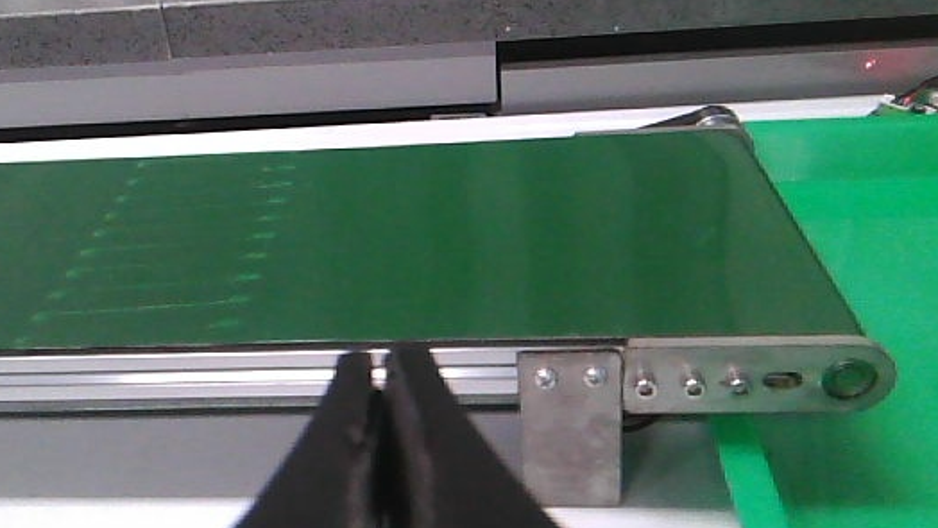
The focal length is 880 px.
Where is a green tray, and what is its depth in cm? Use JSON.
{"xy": [847, 516], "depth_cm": 30.0}
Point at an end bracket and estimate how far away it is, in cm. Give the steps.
Location: (573, 425)
Opposite edges: (523, 427), (622, 427)
Span in the image = 622 - 523 = 99 px
Actual span ≈ 3.3 cm
Distance from the camera = focal length × actual span / span in the image = 880 × 3.3 / 99 = 29.3 cm
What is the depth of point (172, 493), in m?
0.34
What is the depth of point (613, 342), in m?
0.29
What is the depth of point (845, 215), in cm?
45.8
